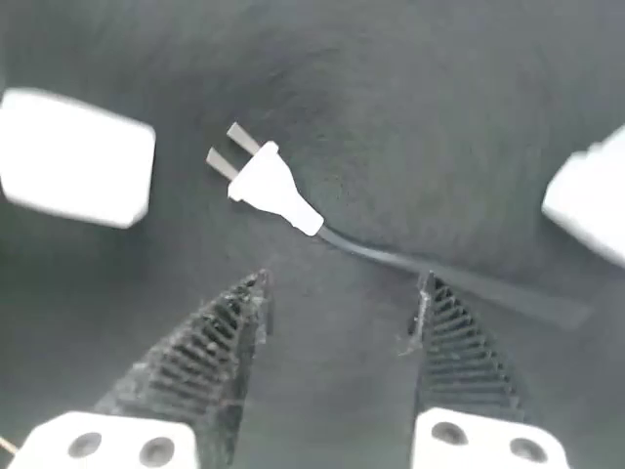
[request] depth check: point (488, 451) vs point (35, 86), which is farther
[reply] point (35, 86)
[request] Point (546, 312) — depth?
[reply] 20.1 centimetres
[request] Of the two, point (242, 126) and point (452, 336), which one is farther back?
[reply] point (242, 126)
[request] Check whether the distance from the camera to point (305, 250) is below 30 centimetres. Yes or no?
[reply] yes
[request] How distant is point (452, 336) from point (488, 451)?
[reply] 3.0 centimetres
